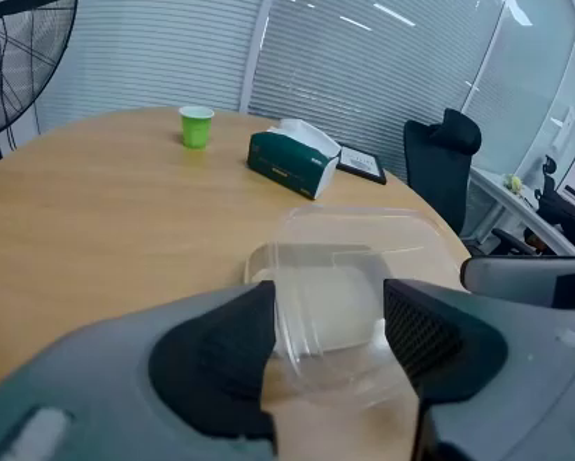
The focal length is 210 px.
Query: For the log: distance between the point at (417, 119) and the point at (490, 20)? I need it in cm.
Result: ~70.8 centimetres
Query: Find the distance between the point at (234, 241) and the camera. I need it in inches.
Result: It's about 11.1 inches away.
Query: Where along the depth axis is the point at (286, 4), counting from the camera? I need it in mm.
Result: I'd estimate 478 millimetres.
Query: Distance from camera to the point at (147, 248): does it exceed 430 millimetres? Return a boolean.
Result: false
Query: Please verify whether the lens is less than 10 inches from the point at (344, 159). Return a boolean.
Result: false
